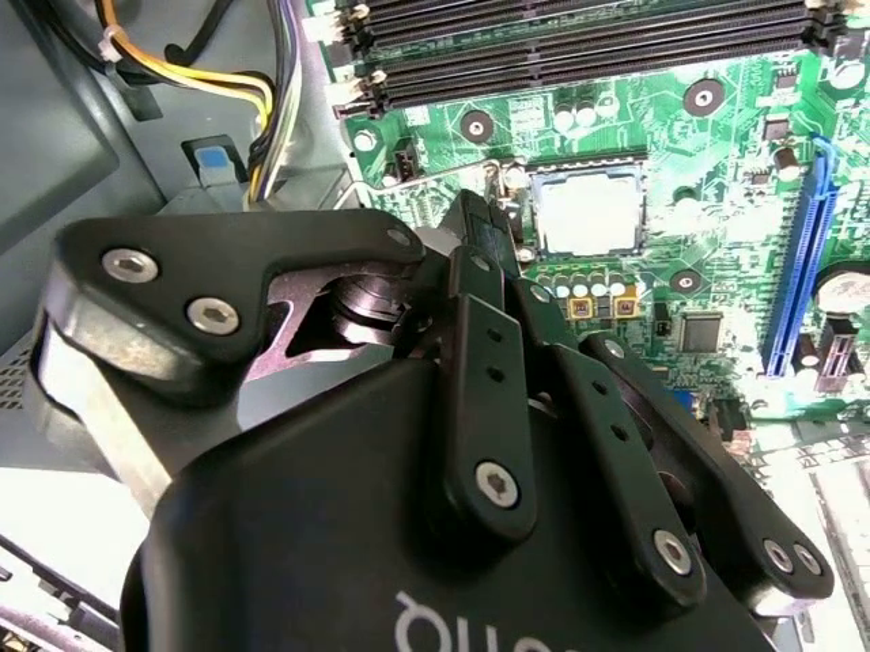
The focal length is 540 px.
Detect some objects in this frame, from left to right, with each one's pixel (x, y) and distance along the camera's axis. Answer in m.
1. yellow and black cable: [253, 88], 0.170 m
2. black RAM slot: [396, 34], 0.175 m
3. black RAM slot: [585, 42], 0.166 m
4. black RAM slot: [590, 53], 0.167 m
5. green motherboard: [712, 216], 0.200 m
6. blue expansion slot: [813, 220], 0.184 m

